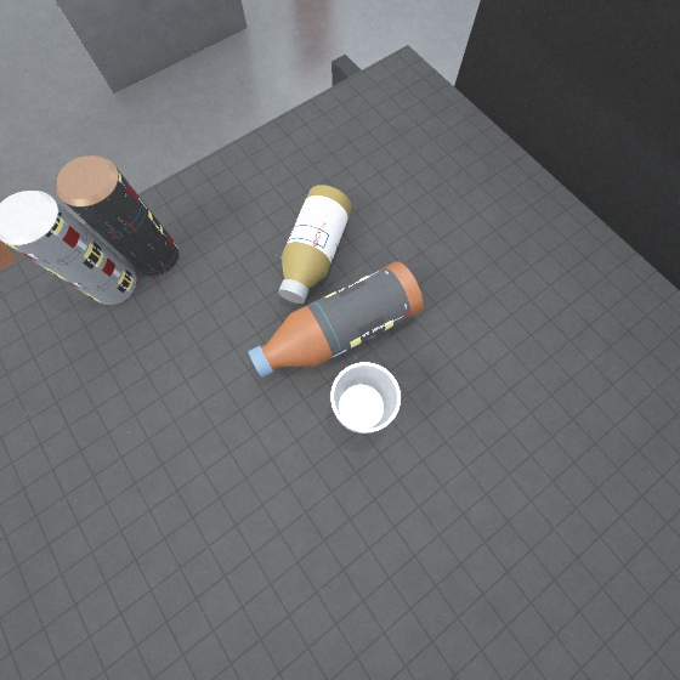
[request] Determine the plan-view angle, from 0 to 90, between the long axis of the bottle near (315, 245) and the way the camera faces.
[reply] 19°.
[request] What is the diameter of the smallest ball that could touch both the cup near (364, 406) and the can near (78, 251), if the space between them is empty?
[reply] 0.260 m.
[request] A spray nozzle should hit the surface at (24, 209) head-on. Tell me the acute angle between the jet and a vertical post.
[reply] 0°.
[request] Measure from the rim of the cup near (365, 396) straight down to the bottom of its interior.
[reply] 0.071 m.
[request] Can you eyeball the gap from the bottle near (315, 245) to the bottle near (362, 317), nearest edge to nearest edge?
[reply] 0.010 m.
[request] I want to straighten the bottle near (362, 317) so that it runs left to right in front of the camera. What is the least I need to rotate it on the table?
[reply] 28°.
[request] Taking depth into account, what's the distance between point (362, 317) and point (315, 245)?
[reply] 0.095 m.
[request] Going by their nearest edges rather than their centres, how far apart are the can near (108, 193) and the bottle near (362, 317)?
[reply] 0.151 m.
